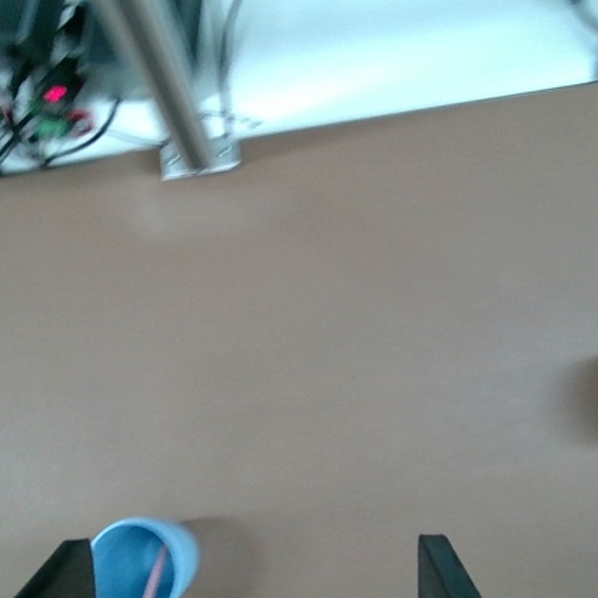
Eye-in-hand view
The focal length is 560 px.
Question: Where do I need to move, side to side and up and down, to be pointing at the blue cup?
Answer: 13.7 cm left and 15.9 cm down

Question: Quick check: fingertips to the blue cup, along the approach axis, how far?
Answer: ~31.7 cm

